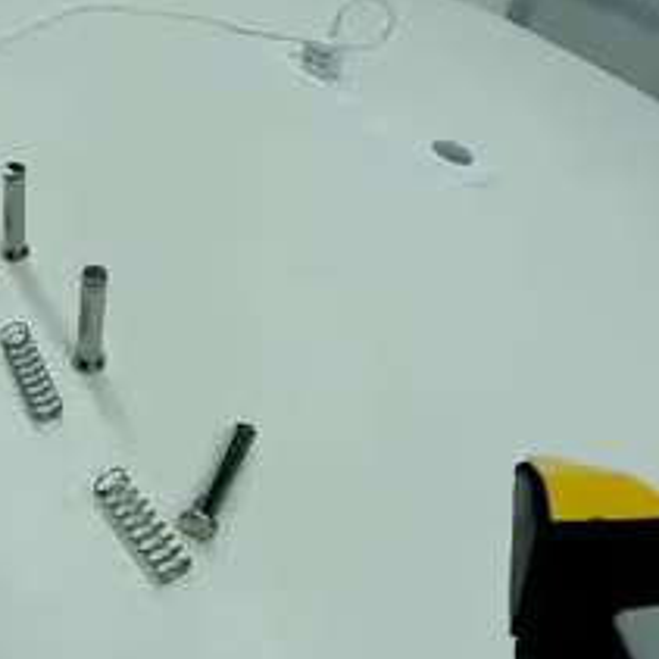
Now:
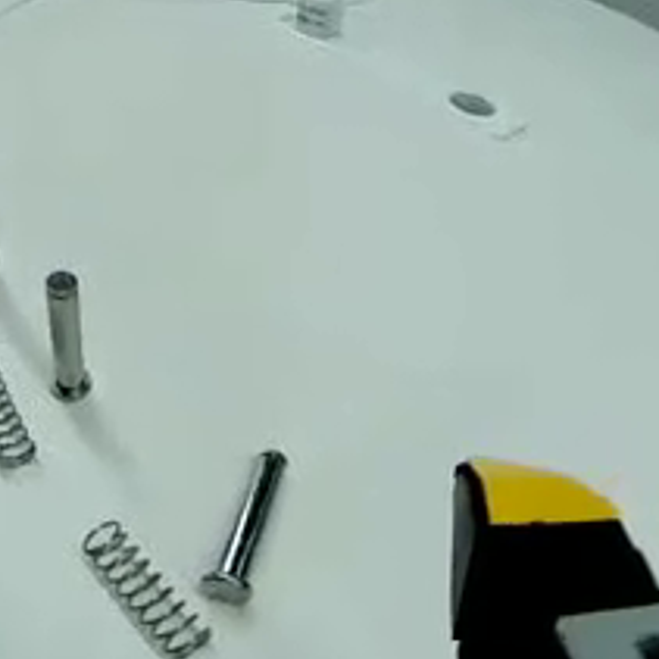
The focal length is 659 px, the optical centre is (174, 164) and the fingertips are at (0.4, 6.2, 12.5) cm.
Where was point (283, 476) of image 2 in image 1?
[251, 443]
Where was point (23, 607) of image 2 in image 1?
[43, 532]
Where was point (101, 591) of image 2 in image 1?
[105, 525]
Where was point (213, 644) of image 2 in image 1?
[191, 572]
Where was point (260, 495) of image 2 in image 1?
[231, 455]
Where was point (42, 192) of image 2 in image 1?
[70, 195]
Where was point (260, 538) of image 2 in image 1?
[229, 489]
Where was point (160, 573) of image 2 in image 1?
[155, 511]
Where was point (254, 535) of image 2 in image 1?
[224, 486]
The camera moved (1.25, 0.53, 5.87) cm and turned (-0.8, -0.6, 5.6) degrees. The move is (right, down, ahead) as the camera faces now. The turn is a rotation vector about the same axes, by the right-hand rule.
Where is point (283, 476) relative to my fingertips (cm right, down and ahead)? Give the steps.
In image 1: (251, 443)
Lens distortion: too large to triangulate
Depth ≈ 22.0 cm
Right of the camera ≈ 4.0 cm
Down from the camera ≈ 11.4 cm
From the fingertips = (right, down, depth) − fingertips = (4.0, 11.4, 22.0) − (0.4, 6.2, 12.5) = (3.6, 5.2, 9.5) cm
Would closing now pinch that exact spot? no
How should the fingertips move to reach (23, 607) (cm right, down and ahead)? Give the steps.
In image 1: (43, 532)
Lens distortion: too large to triangulate
Depth ≈ 17.1 cm
Right of the camera ≈ -4.8 cm
Down from the camera ≈ 14.1 cm
From the fingertips = (right, down, depth) − fingertips = (-4.8, 14.1, 17.1) − (0.4, 6.2, 12.5) = (-5.2, 7.9, 4.6) cm
Would closing now pinch that exact spot? no
